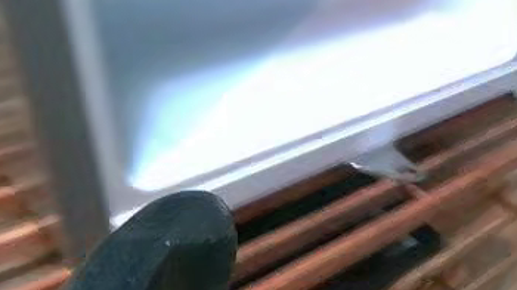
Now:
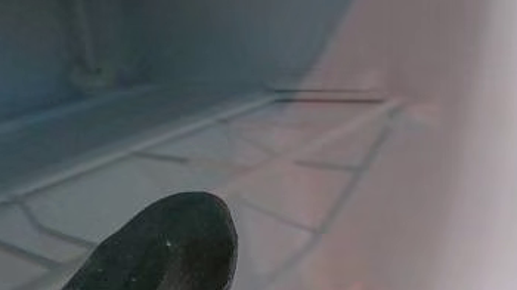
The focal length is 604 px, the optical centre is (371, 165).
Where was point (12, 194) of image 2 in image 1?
out of view
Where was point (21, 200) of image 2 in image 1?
out of view
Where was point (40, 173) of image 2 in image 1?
out of view
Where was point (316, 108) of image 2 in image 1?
out of view
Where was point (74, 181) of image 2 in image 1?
out of view
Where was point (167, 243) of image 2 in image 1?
on the gripper
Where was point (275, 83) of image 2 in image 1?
out of view
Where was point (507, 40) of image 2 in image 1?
out of view
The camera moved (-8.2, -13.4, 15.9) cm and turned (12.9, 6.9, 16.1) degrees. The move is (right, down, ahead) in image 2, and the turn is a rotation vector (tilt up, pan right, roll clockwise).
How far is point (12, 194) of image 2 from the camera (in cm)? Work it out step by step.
Same point in image 1: out of view, so can't triangulate
Depth by eye ≈ 27.2 cm
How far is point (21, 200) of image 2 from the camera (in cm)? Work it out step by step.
Same point in image 1: out of view, so can't triangulate
Depth by eye ≈ 26.9 cm
